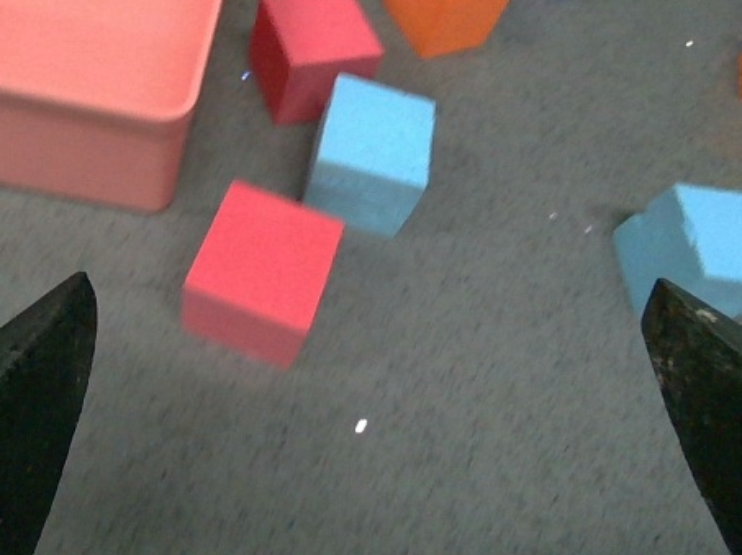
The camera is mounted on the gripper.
Prompt: How wide must the gripper open to fit around the bright red foam cube at pixel [259, 274]? Report lengths in inches. Reply in plain English.
Response: Looks like 2.3 in.

